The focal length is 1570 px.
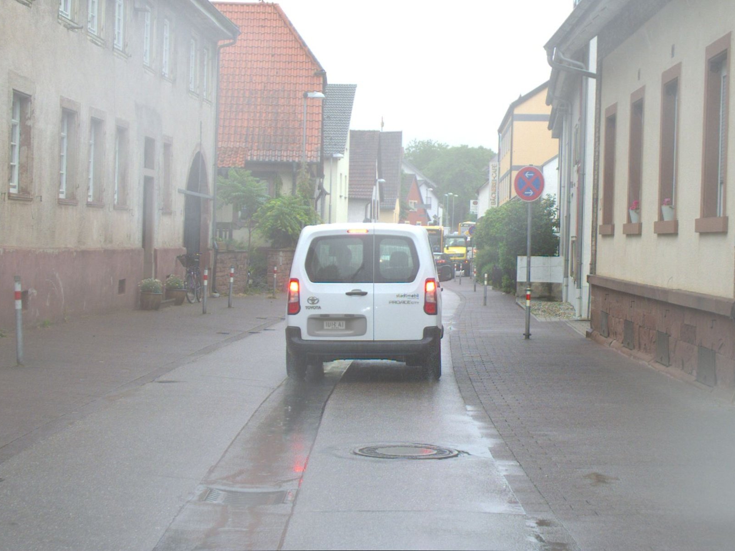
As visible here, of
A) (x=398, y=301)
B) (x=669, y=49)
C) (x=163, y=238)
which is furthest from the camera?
(x=163, y=238)

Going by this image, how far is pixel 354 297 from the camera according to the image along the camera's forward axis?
17.3m

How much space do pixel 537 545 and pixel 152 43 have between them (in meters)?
25.1

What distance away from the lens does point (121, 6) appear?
1140 inches

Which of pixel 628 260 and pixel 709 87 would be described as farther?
pixel 628 260

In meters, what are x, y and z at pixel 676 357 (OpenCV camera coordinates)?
(3.86, 1.02, 19.68)

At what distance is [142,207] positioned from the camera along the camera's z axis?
102ft

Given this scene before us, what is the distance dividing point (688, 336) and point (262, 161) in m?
34.2

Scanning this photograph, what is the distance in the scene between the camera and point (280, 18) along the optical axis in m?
56.2

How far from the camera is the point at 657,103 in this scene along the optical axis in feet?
71.1

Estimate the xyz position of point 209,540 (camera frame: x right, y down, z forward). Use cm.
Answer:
(-82, 137, 818)

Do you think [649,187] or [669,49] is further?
[649,187]

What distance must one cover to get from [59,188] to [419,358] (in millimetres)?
9445

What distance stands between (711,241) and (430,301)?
329 centimetres

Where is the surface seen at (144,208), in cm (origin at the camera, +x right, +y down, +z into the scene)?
(-444, -133, 3127)

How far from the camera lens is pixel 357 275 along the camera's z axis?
56.8 feet

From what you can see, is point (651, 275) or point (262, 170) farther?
point (262, 170)

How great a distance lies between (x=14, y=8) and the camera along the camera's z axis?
73.4 feet

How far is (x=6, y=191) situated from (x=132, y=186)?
29.0 feet

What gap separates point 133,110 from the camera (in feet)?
98.9

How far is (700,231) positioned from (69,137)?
439 inches

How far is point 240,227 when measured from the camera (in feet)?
167

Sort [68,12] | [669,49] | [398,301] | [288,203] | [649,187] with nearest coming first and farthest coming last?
[398,301] → [669,49] → [649,187] → [68,12] → [288,203]
